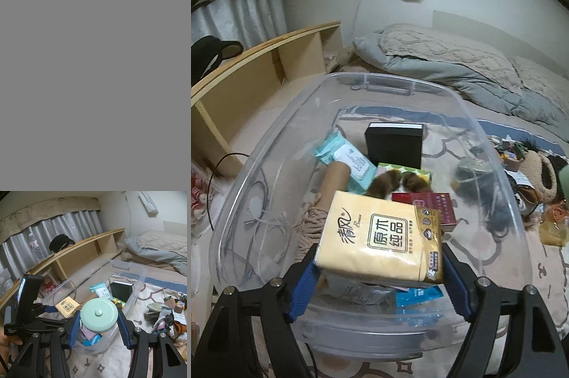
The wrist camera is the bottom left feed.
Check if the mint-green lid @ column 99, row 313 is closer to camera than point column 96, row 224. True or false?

true

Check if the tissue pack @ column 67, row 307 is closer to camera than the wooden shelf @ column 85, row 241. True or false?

true

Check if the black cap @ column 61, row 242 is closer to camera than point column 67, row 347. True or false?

false

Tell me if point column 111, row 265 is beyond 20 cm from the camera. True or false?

true

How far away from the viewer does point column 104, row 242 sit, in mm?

roughly 1003 mm

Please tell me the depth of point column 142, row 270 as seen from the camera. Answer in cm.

roughly 31.9 cm

